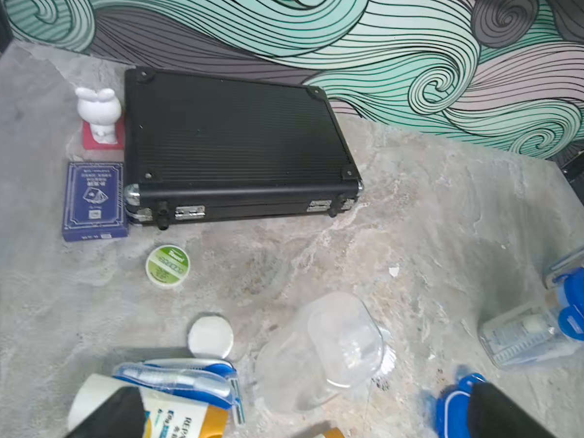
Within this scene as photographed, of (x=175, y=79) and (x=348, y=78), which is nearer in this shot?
(x=175, y=79)

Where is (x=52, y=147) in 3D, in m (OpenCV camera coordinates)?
(-0.293, -0.083, 0.412)

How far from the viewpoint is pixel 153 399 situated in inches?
11.00

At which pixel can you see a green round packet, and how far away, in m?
(167,265), 0.373 m

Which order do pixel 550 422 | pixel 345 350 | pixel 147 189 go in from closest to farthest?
pixel 345 350, pixel 147 189, pixel 550 422

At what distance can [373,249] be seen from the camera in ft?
1.562

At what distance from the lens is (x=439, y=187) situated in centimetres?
59.5

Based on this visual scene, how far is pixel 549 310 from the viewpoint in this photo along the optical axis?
1.182ft

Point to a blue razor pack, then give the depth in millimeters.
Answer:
(177,376), 293 millimeters

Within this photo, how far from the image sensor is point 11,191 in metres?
0.373

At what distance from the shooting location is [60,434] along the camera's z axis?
286 mm

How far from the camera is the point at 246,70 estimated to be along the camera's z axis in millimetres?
570

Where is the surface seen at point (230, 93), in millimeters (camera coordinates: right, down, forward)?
(-86, -166, 462)

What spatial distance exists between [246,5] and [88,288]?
42.2 centimetres

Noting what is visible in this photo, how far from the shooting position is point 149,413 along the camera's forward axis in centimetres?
27.4

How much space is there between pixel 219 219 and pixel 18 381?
229 millimetres

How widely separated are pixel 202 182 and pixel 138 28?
0.307m

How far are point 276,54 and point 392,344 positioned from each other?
45.7cm

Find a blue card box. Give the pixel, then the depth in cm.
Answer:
(94,201), 37.3 cm

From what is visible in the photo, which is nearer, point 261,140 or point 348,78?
point 261,140
